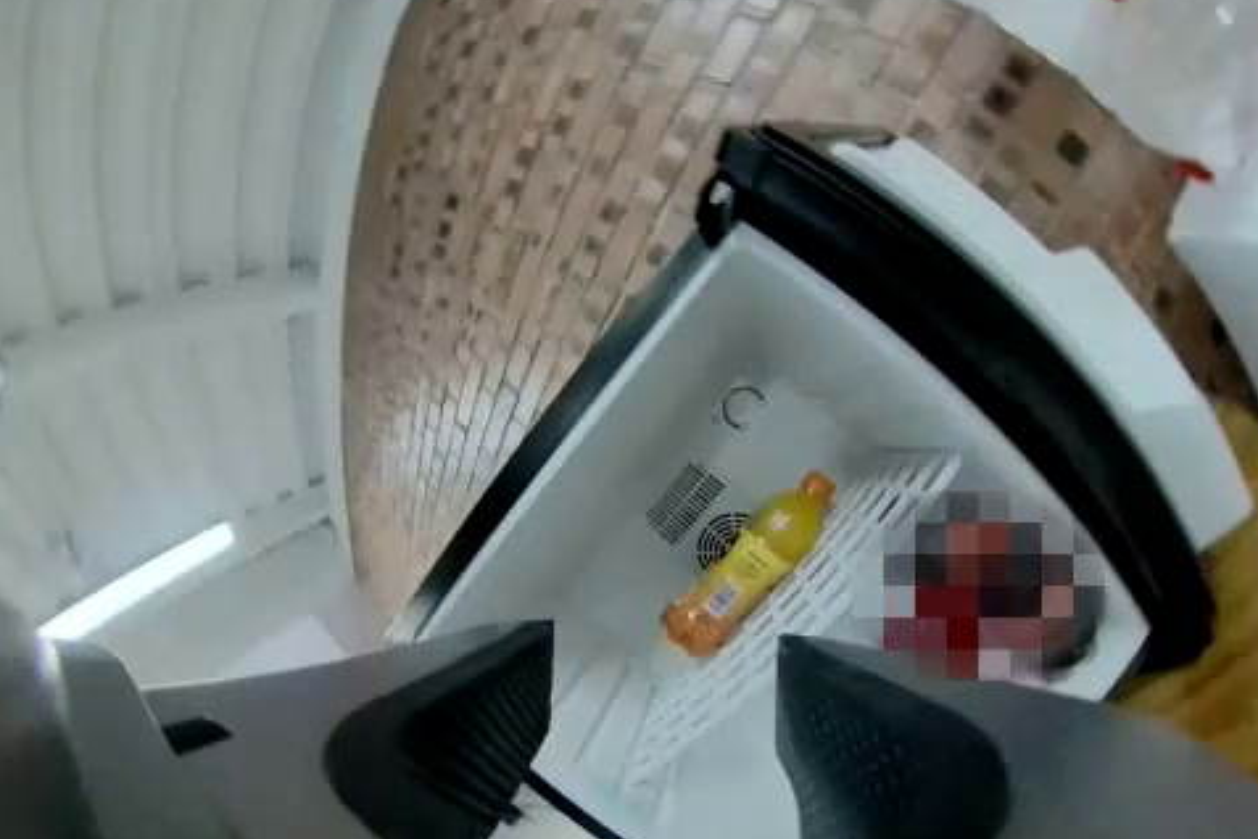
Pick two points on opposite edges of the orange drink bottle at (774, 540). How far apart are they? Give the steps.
Physical size: about 21.7 cm
Opposite edges: (682, 645), (829, 479)
Size in the image = sqrt((829 - 682)^2 + (645 - 479)^2) = 222 px
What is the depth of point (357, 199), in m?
0.975
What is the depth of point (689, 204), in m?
0.606
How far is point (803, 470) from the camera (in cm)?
41.8
